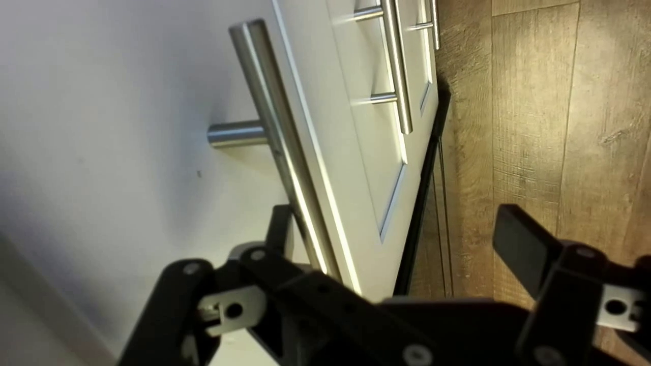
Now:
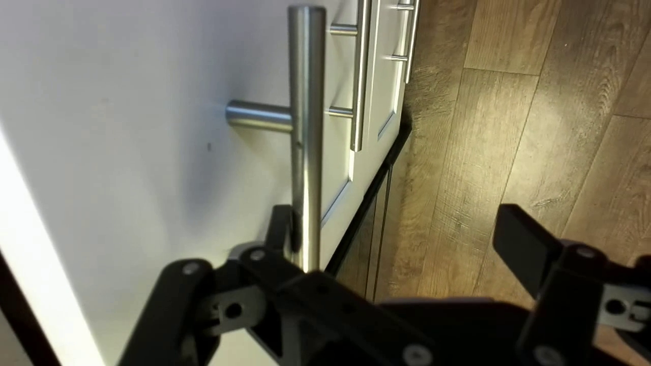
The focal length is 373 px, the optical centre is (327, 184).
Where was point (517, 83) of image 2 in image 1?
[556, 16]
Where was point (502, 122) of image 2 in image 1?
[547, 62]
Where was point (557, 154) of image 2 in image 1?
[618, 81]
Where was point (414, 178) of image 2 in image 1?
[464, 144]
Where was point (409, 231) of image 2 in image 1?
[470, 199]
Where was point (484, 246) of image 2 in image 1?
[556, 197]
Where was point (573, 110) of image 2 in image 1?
[627, 28]
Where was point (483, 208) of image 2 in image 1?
[546, 157]
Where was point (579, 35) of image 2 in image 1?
out of view
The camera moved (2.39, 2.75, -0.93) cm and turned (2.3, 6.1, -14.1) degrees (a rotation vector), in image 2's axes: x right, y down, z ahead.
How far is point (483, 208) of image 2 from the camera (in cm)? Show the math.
Same point in image 1: (546, 157)
Lens distortion: small
Corrected for the turn = (546, 157) rotated by (-2.3, -6.1, 14.1) degrees = (494, 219)
Disparity in x = 494 − 483 = 11 px
Pixels from centre = 494 − 327 = 167 px
Depth = (focal length × move right − pixels from centre × move ahead) / disparity = (373 × 2.39 − 167 × (-0.93)) / 11 = (891.47 − (-155.31)) / 11 = 1046.78 / 11 = 95.2 cm
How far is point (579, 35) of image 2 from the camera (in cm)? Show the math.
Same point in image 1: out of view, so can't triangulate
Depth by eye ≈ 73.0 cm
